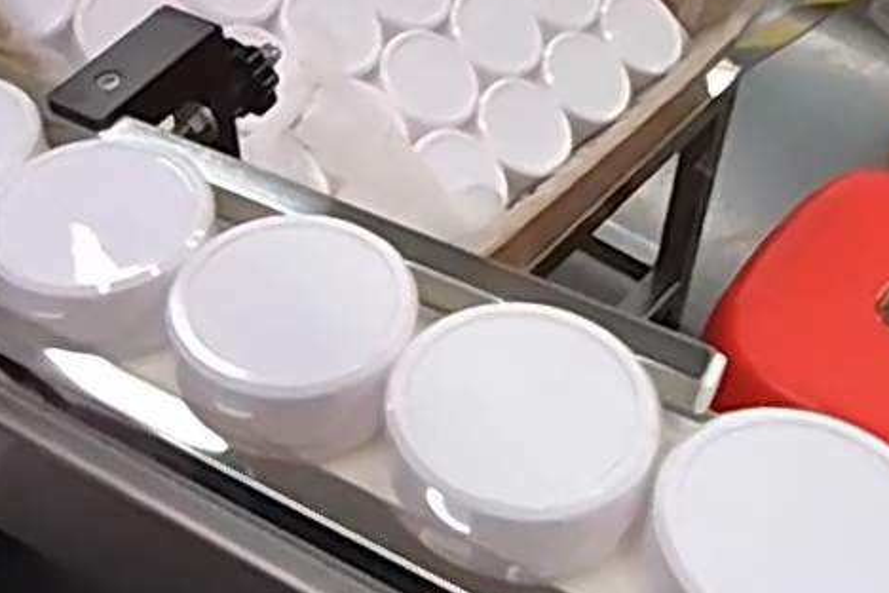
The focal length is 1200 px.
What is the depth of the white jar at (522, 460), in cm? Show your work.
Endpoints: (522, 303), (522, 583)
Actual size ≈ 8.1 cm
Size in pixels = 583 - 303 = 280 px
Distance from the camera = focal length * actual size / size in pixels = 1200 * 8.1 / 280 = 34.7 cm
